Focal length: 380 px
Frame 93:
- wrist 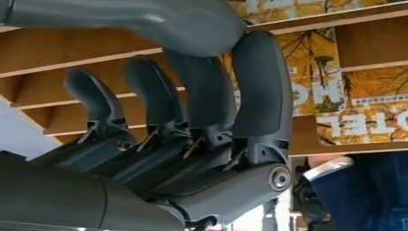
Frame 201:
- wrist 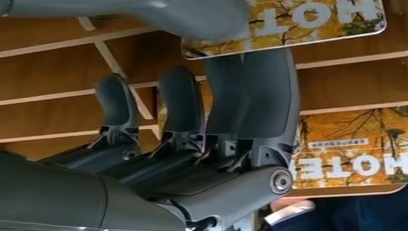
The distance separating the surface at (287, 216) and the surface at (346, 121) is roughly 692 millimetres.
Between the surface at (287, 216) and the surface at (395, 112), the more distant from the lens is the surface at (287, 216).
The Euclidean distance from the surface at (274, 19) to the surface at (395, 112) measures 76 millimetres.
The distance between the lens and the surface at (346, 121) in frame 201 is 160 millimetres.
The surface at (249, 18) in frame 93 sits 125 millimetres from the camera.
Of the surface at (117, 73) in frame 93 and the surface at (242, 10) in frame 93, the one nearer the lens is the surface at (242, 10) in frame 93.
